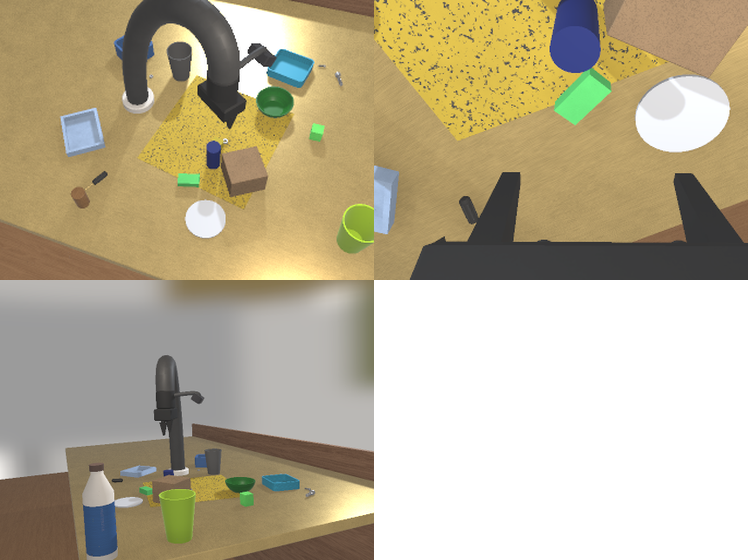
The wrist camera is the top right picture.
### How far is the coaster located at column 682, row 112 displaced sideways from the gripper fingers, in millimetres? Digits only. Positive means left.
-101

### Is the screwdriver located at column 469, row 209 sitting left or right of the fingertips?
left

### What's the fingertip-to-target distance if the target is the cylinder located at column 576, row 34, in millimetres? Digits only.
130

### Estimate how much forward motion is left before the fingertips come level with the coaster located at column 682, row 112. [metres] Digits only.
0.204

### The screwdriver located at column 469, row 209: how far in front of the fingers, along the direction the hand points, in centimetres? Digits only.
20.3

